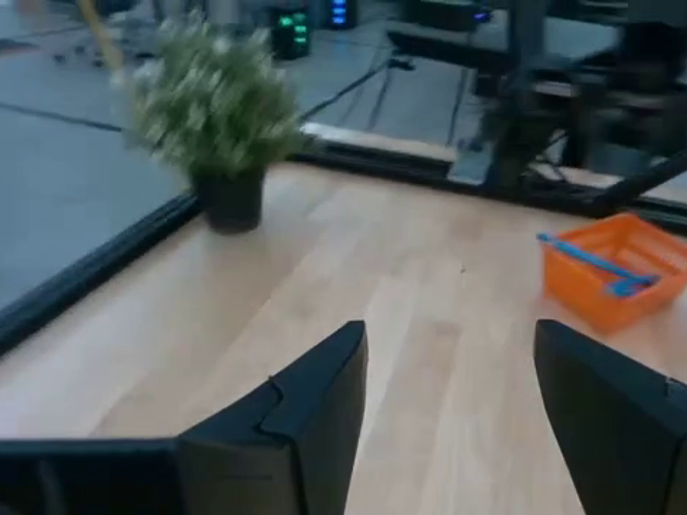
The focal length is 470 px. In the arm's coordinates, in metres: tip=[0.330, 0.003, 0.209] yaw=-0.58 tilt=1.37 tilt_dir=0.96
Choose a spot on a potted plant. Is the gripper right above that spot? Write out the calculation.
Potted plant: at (215, 124)
Spot straight below the gripper: below the picture
Gap right in the picture ≈ -0.186 m
Gap up in the picture ≈ 0.349 m
Picture right, in the arm's axes = (cos(yaw), sin(yaw)) = (cos(-0.58), sin(-0.58)) = (0.836, -0.548)
Picture up, in the arm's axes = (-sin(yaw), cos(yaw)) = (0.548, 0.836)
Move = gap right × picture right + gap up × picture up = -0.186 × (0.836, -0.548) + 0.349 × (0.548, 0.836) = (0.036, 0.394) m
Target = tip + move = (0.330, 0.003) + (0.036, 0.394) = (0.366, 0.397) m
Distance to move = √(0.036² + 0.394²) = 0.396 m
Lined up (within 0.02 m)? 0.396 ≥ 0.02, so no
